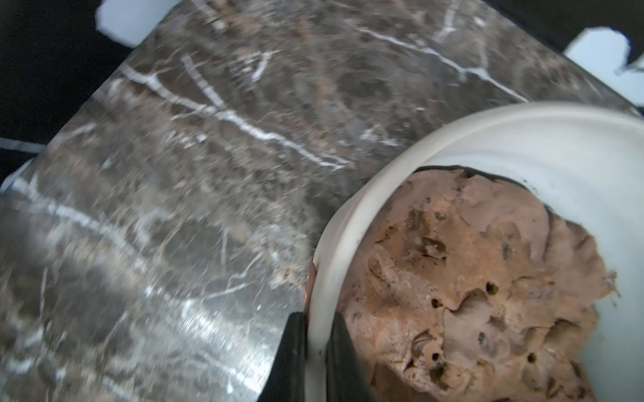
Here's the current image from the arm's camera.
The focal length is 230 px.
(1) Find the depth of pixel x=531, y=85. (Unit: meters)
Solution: 0.289 m
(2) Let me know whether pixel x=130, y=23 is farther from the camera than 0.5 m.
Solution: no
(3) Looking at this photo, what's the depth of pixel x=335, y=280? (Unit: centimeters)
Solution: 7.9 cm
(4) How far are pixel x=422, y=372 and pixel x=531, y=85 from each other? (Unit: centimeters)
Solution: 35.1 cm
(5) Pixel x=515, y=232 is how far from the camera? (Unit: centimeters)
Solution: 14.5 cm
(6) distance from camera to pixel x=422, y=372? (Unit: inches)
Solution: 5.1 in
